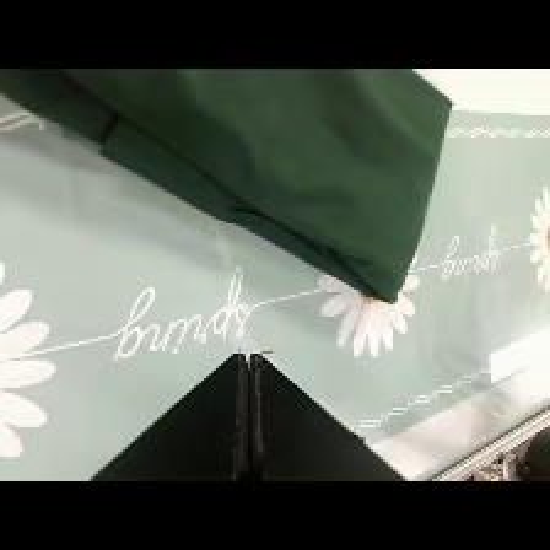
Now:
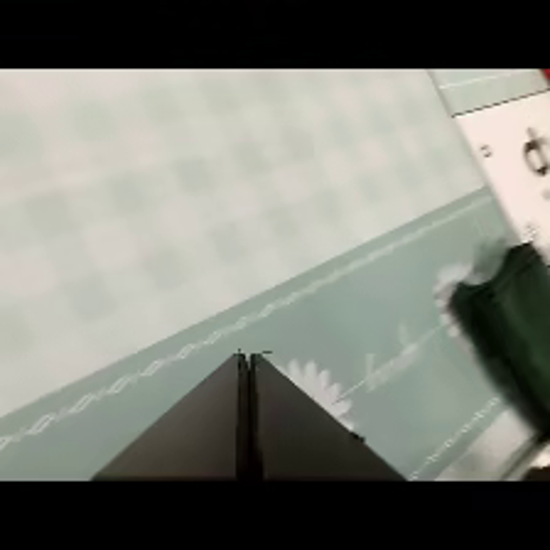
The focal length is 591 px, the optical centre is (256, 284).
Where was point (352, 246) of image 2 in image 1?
[479, 111]
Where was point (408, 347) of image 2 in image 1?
[492, 251]
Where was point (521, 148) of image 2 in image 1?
out of view
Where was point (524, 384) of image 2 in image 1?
out of view
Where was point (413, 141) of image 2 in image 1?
out of view
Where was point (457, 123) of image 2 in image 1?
out of view
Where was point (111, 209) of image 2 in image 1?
out of view
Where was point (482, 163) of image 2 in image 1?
out of view
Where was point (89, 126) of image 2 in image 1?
out of view
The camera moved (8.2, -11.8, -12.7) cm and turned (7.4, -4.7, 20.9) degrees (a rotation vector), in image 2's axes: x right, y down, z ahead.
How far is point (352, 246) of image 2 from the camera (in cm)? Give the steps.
Match in image 1: (479, 111)
Lens distortion: small
With the camera's turn undone = (479, 111) rotated by (-7.4, 4.7, -20.9) degrees = (462, 110)
Disparity in y = 110 - 246 = -136 px
Pixels from centre = 110 - 284 = -174 px
Depth = (focal length × move down - pixels from centre × move ahead) / disparity = (591 × (-11.8) - (-174) × (-12.7)) / (-136) = (-6973.8 - 2209.8) / (-136) = -9183.6 / (-136) = 67.5 cm
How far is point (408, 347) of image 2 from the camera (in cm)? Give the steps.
Match in image 1: (492, 251)
Lens distortion: small
With the camera's turn undone = (492, 251) rotated by (-7.4, 4.7, -20.9) degrees = (532, 233)
Disparity in x = 532 - 408 = 124 px
Pixels from centre = 532 - 256 = 276 px
Depth = (focal length × move right - pixels from centre × move ahead) / disparity = (591 × 8.2 - 276 × (-12.7)) / 124 = (4846.2 - (-3505.2)) / 124 = 8351.4 / 124 = 67.3 cm
